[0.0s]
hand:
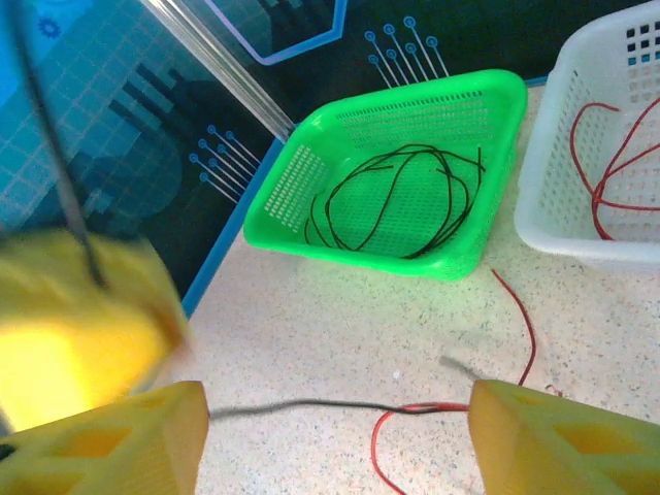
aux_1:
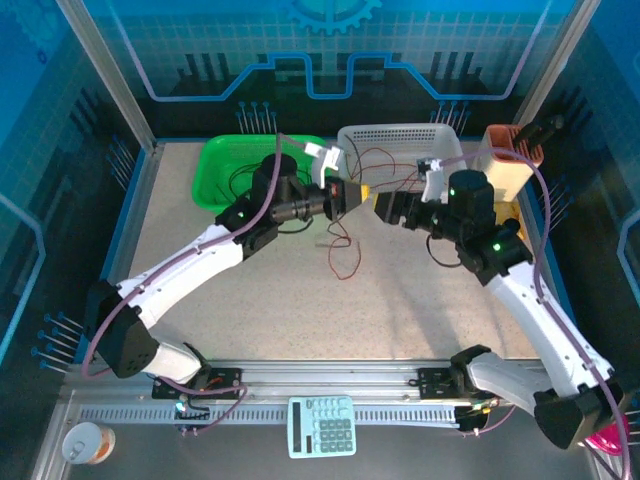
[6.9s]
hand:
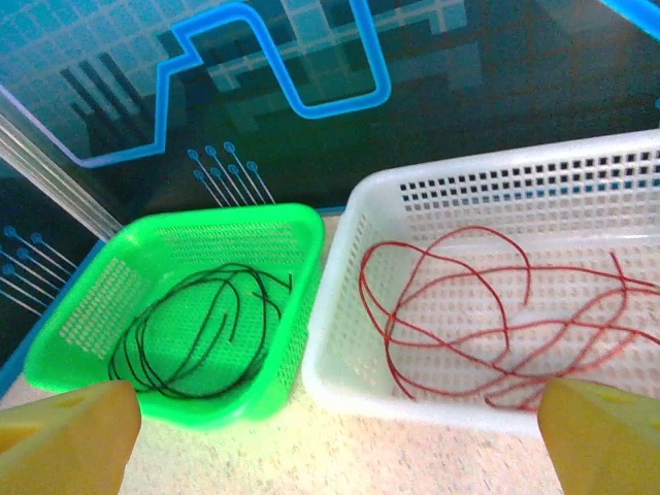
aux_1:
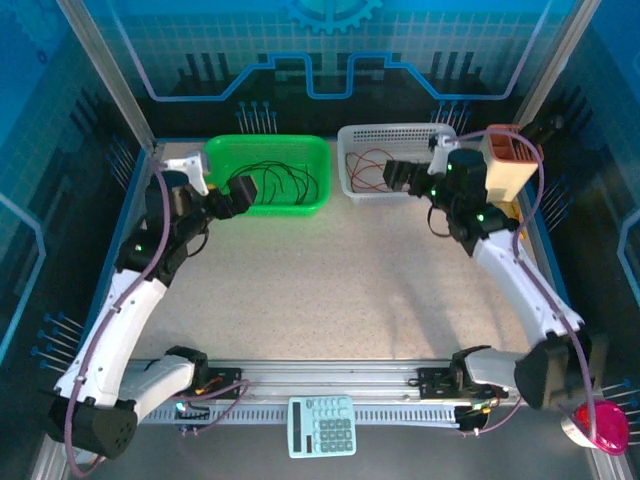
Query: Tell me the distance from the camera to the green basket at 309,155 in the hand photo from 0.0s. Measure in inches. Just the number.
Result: 26.2
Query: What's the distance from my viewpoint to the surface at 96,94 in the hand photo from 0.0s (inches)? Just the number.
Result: 26.7
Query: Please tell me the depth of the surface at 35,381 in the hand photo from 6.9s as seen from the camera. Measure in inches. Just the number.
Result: 18.2
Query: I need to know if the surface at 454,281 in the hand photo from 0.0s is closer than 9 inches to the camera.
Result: no
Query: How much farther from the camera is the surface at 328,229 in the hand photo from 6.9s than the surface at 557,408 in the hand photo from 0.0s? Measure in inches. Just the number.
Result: 19.9
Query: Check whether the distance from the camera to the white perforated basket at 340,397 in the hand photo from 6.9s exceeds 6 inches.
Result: yes
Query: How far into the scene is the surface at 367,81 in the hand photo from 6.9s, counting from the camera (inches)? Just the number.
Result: 18.0
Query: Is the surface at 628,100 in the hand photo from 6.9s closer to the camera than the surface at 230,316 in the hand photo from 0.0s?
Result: yes
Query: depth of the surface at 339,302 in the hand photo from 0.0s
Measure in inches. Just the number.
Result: 21.6
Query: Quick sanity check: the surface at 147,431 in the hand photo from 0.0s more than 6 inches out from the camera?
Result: no
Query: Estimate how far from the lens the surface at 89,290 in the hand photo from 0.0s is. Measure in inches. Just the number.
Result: 3.9
